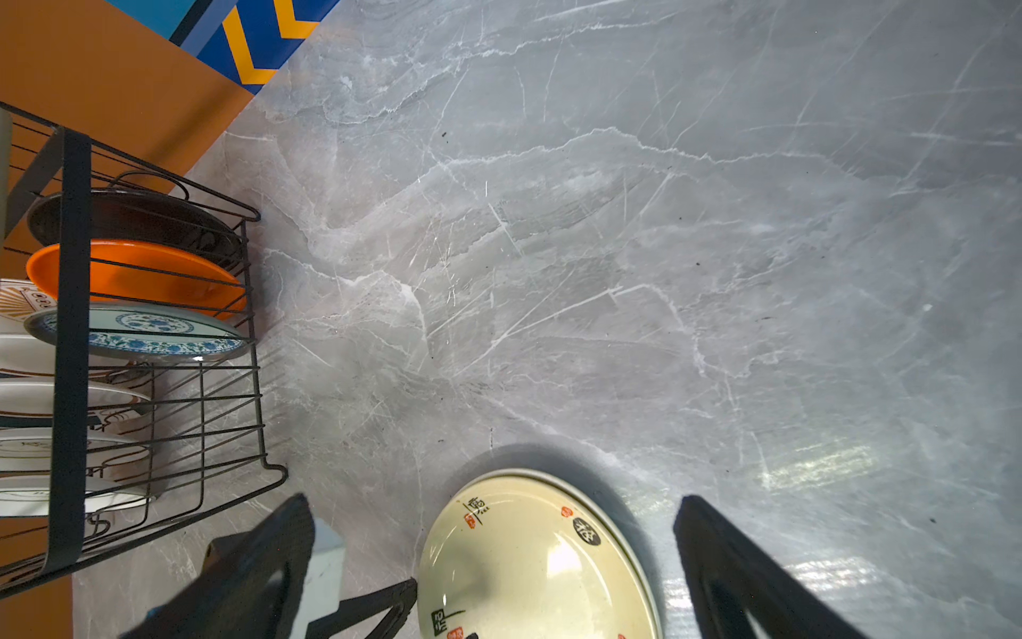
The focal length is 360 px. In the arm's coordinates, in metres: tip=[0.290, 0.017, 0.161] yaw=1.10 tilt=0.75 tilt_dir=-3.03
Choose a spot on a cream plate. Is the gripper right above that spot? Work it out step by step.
Cream plate: pixel (530, 566)
Going straight down, the gripper lands at: (603, 425)
Gap right in the picture ≈ -0.050 m
Gap up in the picture ≈ -0.086 m
Picture right, in the arm's axes = (cos(yaw), sin(yaw)) = (cos(1.10), sin(1.10)) = (0.454, 0.891)
Picture up, in the arm's axes = (-sin(yaw), cos(yaw)) = (-0.891, 0.454)
Move = gap right × picture right + gap up × picture up = -0.050 × (0.454, 0.891) + (-0.086) × (-0.891, 0.454) = (0.054, -0.084) m
Goal = tip + move = (0.290, 0.017) + (0.054, -0.084) = (0.344, -0.067) m
Length of the move = √(0.054² + (-0.084)²) = 0.100 m
Lined up (within 0.02 m)? 0.100 ≥ 0.02, so no
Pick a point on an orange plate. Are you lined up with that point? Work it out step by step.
Orange plate: pixel (115, 280)
Going straight down, the gripper lands at: (603, 425)
Gap right in the picture ≈ -0.381 m
Gap up in the picture ≈ 0.103 m
Picture right, in the arm's axes = (cos(yaw), sin(yaw)) = (cos(1.10), sin(1.10)) = (0.454, 0.891)
Picture up, in the arm's axes = (-sin(yaw), cos(yaw)) = (-0.891, 0.454)
Move = gap right × picture right + gap up × picture up = -0.381 × (0.454, 0.891) + 0.103 × (-0.891, 0.454) = (-0.265, -0.293) m
Goal = tip + move = (0.290, 0.017) + (-0.265, -0.293) = (0.025, -0.276) m
Length of the move = √((-0.265)² + (-0.293)²) = 0.395 m
Lined up (within 0.02 m)? 0.395 ≥ 0.02, so no
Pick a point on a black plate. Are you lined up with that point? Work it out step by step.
Black plate: pixel (157, 218)
Going straight down, the gripper lands at: (603, 425)
Gap right in the picture ≈ -0.364 m
Gap up in the picture ≈ 0.158 m
Picture right, in the arm's axes = (cos(yaw), sin(yaw)) = (cos(1.10), sin(1.10)) = (0.454, 0.891)
Picture up, in the arm's axes = (-sin(yaw), cos(yaw)) = (-0.891, 0.454)
Move = gap right × picture right + gap up × picture up = -0.364 × (0.454, 0.891) + 0.158 × (-0.891, 0.454) = (-0.306, -0.253) m
Goal = tip + move = (0.290, 0.017) + (-0.306, -0.253) = (-0.016, -0.236) m
Length of the move = √((-0.306)² + (-0.253)²) = 0.397 m
Lined up (within 0.02 m)? 0.397 ≥ 0.02, so no
